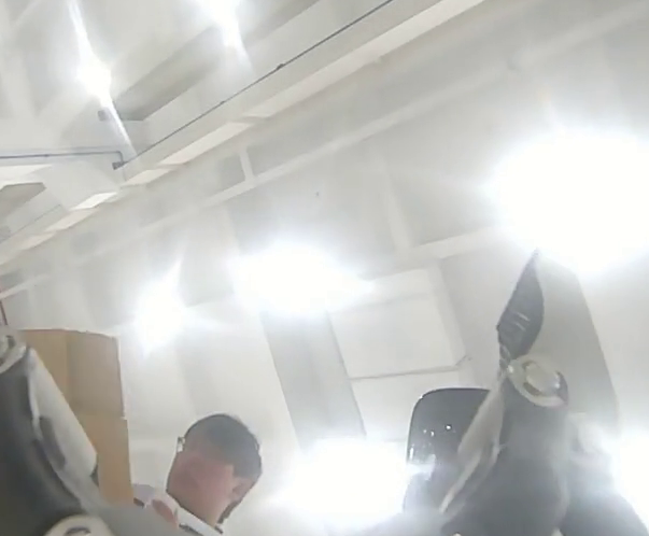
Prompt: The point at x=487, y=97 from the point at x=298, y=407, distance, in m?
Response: ~3.355 m

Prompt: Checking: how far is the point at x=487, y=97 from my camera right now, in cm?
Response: Depth: 417.4 cm.

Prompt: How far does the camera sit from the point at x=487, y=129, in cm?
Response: I'd estimate 424.5 cm.

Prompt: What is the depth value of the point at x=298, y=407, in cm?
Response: Roughly 527.0 cm from the viewpoint.

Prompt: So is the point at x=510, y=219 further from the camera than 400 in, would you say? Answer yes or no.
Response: No

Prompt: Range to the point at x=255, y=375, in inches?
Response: About 216.5 in from the camera.

